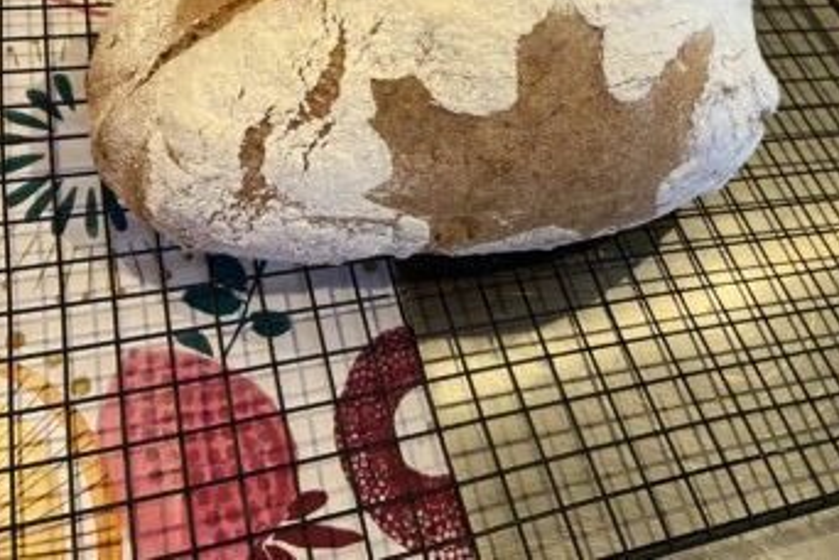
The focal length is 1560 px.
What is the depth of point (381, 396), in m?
0.619
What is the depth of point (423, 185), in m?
0.593
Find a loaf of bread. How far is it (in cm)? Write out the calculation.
Position in the image: (428, 70)
Edge pixels: (94, 104), (751, 40)
Size in the image = √((751 - 94)² + (104 - 40)²) = 660 px
Physical size ≈ 25.5 cm
Depth = focal length × physical size / size in the image = 1560 × 25.5 / 660 = 60.3 cm
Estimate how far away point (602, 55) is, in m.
0.603
